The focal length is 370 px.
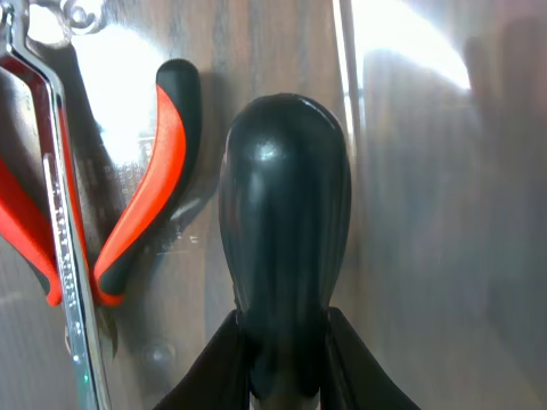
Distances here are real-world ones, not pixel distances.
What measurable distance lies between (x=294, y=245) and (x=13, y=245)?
0.10m

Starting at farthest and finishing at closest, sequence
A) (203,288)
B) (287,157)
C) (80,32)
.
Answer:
(203,288)
(80,32)
(287,157)

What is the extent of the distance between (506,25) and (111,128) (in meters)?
0.14

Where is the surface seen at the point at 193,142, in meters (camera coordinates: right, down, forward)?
(-0.024, -0.018, 0.110)

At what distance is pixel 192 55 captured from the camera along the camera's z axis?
0.388ft

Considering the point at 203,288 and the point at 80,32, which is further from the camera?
the point at 203,288

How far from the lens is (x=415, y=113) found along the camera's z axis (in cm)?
12.5

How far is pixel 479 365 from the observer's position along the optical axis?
15.1 cm

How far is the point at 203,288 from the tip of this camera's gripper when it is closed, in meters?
0.05

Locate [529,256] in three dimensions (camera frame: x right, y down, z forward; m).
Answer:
(0.099, 0.020, 0.141)

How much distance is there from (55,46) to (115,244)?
0.07 m

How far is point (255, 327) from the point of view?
2.85 inches

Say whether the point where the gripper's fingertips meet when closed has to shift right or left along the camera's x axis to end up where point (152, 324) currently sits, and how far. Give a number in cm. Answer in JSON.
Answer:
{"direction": "left", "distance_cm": 4.7}

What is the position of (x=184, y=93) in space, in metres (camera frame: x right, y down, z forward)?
(-0.025, -0.032, 0.105)

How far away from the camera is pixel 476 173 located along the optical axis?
132 mm

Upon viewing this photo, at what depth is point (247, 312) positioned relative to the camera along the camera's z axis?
0.239ft

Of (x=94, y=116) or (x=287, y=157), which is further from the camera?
(x=94, y=116)

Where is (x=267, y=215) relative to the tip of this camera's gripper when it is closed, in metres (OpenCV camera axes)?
(-0.003, -0.033, -0.032)

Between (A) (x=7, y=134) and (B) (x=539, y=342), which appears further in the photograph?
(B) (x=539, y=342)

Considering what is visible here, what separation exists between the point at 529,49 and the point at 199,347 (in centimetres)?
15.9

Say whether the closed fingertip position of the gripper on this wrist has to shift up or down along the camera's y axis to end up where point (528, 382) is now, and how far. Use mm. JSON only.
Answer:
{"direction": "down", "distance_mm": 41}

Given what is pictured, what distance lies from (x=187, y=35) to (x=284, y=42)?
0.101 ft

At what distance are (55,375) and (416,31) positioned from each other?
18.1 cm

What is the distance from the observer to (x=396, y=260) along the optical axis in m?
0.14

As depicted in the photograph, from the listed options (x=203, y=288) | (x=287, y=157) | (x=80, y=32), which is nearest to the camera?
(x=287, y=157)

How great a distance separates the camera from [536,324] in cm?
14.7

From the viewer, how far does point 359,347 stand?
7.0 cm
